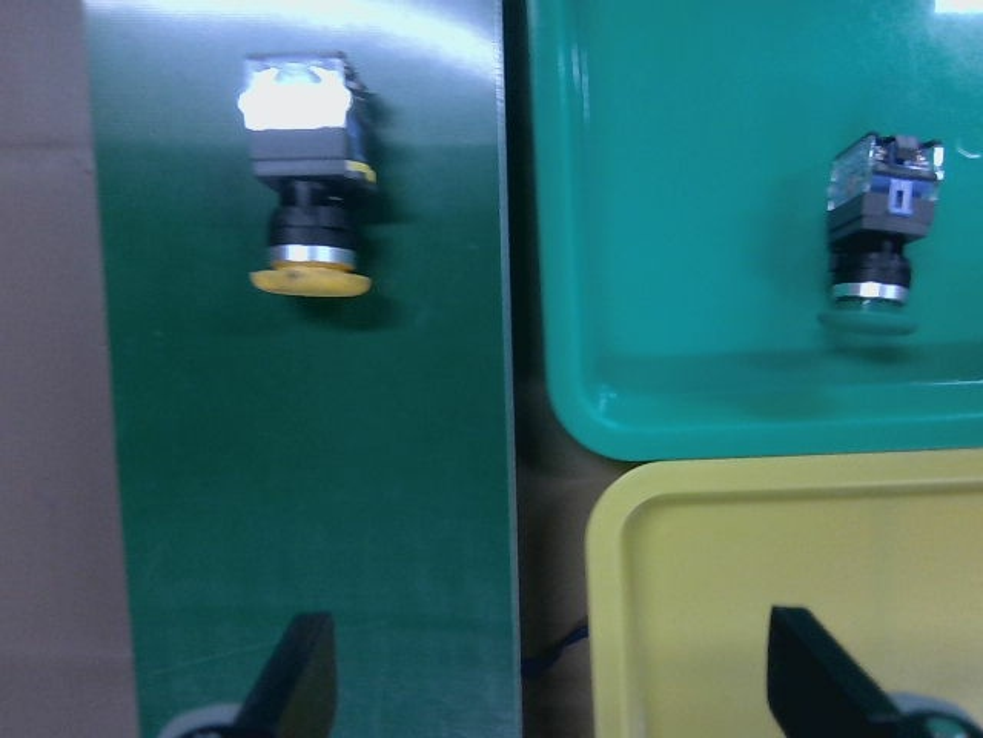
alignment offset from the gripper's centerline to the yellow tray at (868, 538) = Right 159mm; down 35mm.
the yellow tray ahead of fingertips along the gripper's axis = 163mm.
